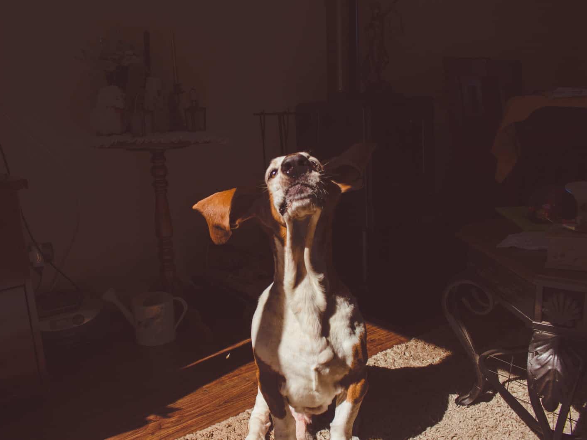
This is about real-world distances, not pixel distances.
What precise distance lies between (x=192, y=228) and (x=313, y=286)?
172cm

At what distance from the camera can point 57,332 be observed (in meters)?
2.14

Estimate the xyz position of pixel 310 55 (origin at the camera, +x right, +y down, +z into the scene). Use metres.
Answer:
(0.10, -1.00, 3.19)

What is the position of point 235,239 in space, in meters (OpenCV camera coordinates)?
(-0.33, 0.11, 2.98)

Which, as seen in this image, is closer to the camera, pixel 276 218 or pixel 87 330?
pixel 276 218

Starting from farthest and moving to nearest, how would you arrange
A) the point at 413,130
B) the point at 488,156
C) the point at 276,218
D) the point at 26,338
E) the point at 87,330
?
the point at 488,156 → the point at 413,130 → the point at 87,330 → the point at 26,338 → the point at 276,218

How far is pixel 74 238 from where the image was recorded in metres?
2.47

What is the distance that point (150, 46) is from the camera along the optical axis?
8.42ft

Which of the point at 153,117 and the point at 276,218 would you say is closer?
the point at 276,218

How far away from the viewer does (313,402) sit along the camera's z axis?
1222 millimetres

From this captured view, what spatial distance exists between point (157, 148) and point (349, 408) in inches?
54.8

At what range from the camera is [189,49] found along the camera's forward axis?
2.69 meters

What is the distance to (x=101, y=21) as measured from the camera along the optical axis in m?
2.42

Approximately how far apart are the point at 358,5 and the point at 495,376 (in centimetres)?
235

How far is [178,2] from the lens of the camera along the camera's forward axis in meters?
2.63

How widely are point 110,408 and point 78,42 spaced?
1.59 meters

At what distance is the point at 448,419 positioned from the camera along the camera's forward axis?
161cm

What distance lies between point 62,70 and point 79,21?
235 mm

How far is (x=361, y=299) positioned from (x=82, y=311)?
4.35ft

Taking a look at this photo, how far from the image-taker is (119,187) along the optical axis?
2.56 meters

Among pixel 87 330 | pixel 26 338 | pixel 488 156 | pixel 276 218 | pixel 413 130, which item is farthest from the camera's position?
pixel 488 156

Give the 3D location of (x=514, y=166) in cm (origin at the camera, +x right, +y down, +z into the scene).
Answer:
(125, -30, 298)

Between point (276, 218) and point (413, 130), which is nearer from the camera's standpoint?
point (276, 218)
